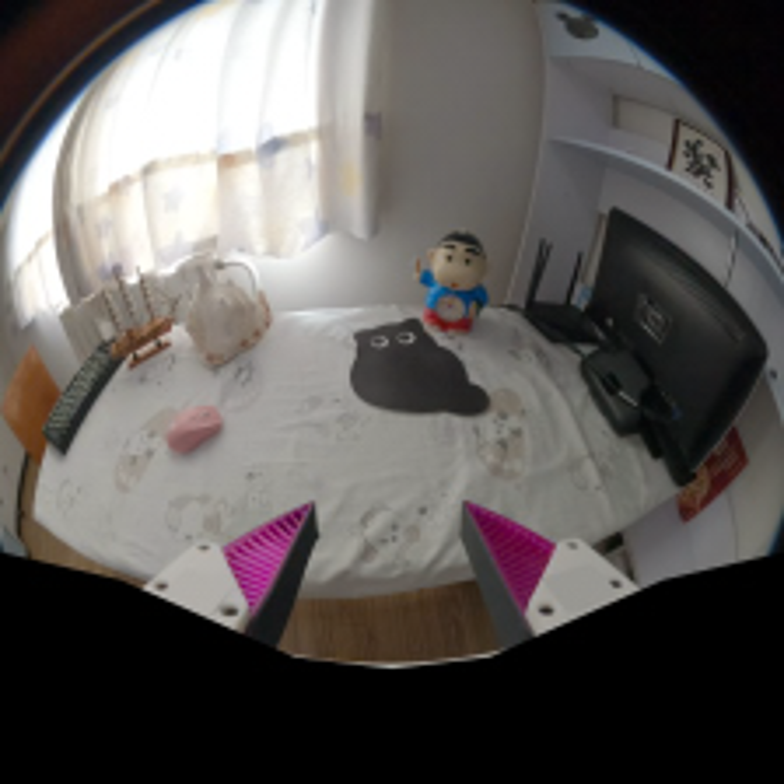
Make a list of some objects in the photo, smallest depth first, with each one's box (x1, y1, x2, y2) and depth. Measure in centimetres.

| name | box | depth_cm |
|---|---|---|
| pink computer mouse | [168, 406, 224, 455] | 38.6 |
| black cat mouse pad | [350, 318, 490, 416] | 50.7 |
| cartoon boy figurine clock | [416, 231, 486, 332] | 51.6 |
| black wireless router | [522, 242, 602, 346] | 60.2 |

